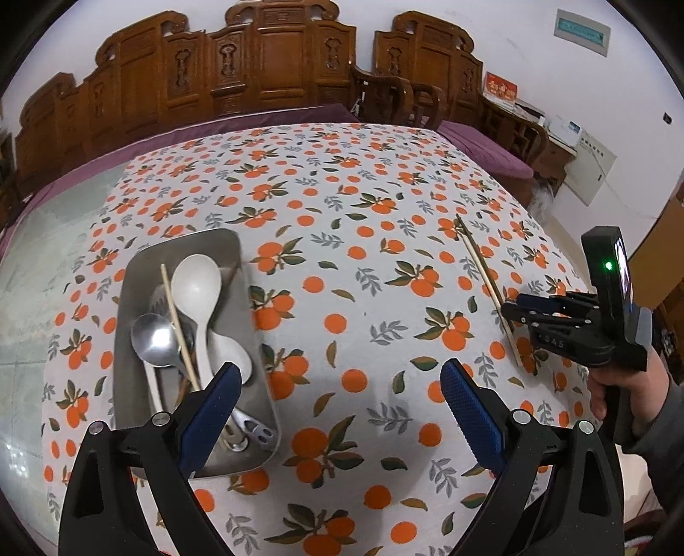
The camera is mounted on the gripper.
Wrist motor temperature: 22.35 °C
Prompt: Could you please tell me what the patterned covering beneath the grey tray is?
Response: A tablecloth with orange fruit print

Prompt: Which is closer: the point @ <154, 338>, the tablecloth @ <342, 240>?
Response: point @ <154, 338>

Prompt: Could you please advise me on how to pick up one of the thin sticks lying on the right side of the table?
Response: Grip it gently near its middle and lift it slowly so that it stays balanced.

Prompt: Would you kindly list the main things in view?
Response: There is a table with a fruit-print cloth, a grey tray of spoons and other utensils, thin sticks, a hand holding a black gripper, and carved wooden seating.

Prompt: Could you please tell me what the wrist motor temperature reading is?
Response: 22.35 °C

